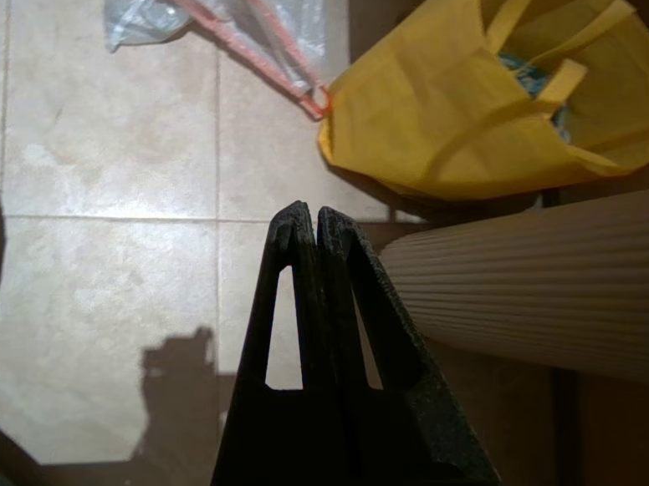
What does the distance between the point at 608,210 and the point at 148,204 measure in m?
0.59

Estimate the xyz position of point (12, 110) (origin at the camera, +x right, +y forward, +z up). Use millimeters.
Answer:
(-444, 728, 189)

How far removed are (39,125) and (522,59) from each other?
662 millimetres

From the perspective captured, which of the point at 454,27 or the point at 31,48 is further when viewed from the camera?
the point at 31,48

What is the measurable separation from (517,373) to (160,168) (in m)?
0.67

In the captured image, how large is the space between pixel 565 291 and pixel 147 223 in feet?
1.83

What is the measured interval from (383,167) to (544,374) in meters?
0.48

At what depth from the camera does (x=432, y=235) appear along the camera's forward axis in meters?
0.71

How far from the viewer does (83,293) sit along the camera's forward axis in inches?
29.01

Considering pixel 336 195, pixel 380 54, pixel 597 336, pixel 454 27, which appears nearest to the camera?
pixel 597 336

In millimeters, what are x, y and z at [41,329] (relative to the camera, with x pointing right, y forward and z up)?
(-394, 715, -121)

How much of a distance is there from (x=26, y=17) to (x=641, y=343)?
84.0cm

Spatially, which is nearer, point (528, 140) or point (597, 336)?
point (597, 336)

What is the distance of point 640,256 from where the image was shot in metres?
0.39

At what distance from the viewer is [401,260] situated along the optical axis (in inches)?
29.10

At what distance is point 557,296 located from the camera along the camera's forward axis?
1.530 ft

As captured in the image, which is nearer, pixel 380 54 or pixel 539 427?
pixel 380 54

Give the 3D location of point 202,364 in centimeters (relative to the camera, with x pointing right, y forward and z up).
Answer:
(-18.1, 78.1, -17.9)

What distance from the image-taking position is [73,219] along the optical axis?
2.433ft

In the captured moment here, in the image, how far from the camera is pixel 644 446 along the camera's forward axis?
31.40 inches

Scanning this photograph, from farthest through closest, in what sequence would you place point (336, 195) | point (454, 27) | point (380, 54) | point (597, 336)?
point (336, 195) → point (380, 54) → point (454, 27) → point (597, 336)

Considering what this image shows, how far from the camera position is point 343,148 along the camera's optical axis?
0.81 metres

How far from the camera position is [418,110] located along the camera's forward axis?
0.67m
